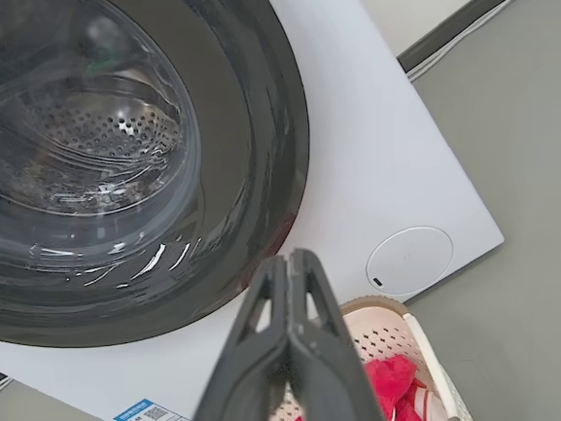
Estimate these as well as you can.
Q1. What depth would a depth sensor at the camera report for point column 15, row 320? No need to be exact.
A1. About 55cm

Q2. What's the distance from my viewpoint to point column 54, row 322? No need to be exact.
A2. About 56cm

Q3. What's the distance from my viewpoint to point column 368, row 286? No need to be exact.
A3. About 65cm

